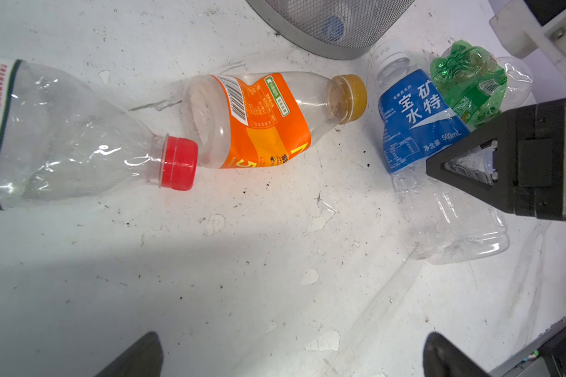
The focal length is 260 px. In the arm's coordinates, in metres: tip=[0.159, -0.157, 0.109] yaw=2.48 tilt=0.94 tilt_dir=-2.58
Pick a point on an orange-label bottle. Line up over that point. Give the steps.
Orange-label bottle: at (269, 131)
Going straight down, the gripper lands at: (233, 335)
Gap right in the picture ≈ 0.011 m
Gap up in the picture ≈ 0.137 m
Picture right, in the arm's axes = (cos(yaw), sin(yaw)) = (cos(2.48), sin(2.48)) = (-0.789, 0.614)
Picture up, in the arm's axes = (-sin(yaw), cos(yaw)) = (-0.614, -0.789)
Move = gap right · picture right + gap up · picture up = 0.011 · (-0.789, 0.614) + 0.137 · (-0.614, -0.789) = (-0.093, -0.101) m
New position = tip + move = (0.159, -0.157) + (-0.093, -0.101) = (0.066, -0.258) m
Distance to move = √((-0.093)² + (-0.101)²) = 0.137 m
Lined up already (within 0.02 m)? 0.137 ≥ 0.02, so no
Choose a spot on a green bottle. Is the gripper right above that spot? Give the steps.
Green bottle: at (467, 75)
Going straight down, the gripper lands at: (233, 335)
Gap right in the picture ≈ 0.248 m
Gap up in the picture ≈ 0.260 m
Picture right, in the arm's axes = (cos(yaw), sin(yaw)) = (cos(2.48), sin(2.48)) = (-0.789, 0.614)
Picture up, in the arm's axes = (-sin(yaw), cos(yaw)) = (-0.614, -0.789)
Move = gap right · picture right + gap up · picture up = 0.248 · (-0.789, 0.614) + 0.260 · (-0.614, -0.789) = (-0.355, -0.053) m
New position = tip + move = (0.159, -0.157) + (-0.355, -0.053) = (-0.196, -0.210) m
Distance to move = √((-0.355)² + (-0.053)²) = 0.359 m
Lined up (within 0.02 m)? 0.359 ≥ 0.02, so no
